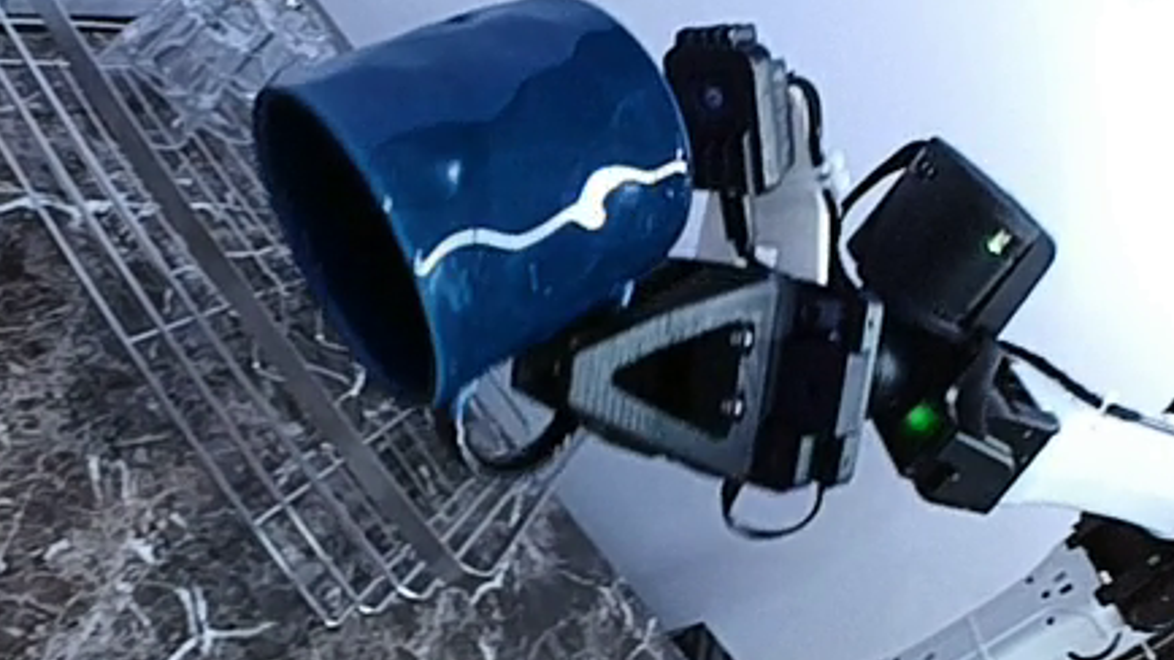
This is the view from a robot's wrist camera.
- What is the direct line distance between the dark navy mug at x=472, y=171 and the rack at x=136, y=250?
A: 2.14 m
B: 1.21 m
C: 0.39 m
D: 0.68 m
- C
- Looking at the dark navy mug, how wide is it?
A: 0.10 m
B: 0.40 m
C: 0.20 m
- A
